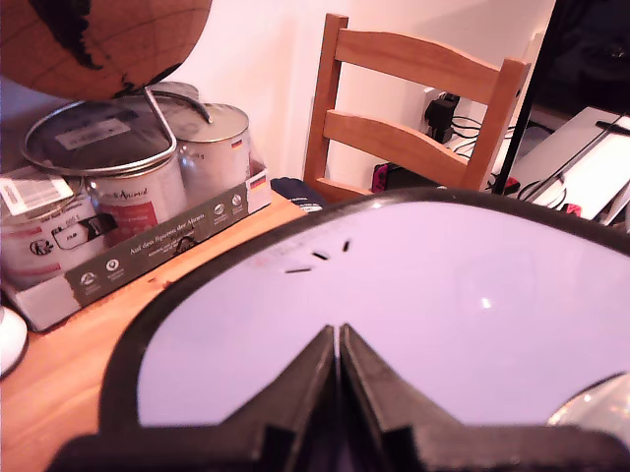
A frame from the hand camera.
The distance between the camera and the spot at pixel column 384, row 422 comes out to 7.9 cm.
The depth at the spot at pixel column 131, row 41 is 37.2 cm.
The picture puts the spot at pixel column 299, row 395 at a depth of 9.0 cm.
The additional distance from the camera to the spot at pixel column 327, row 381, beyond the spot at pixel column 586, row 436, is 5.0 cm.
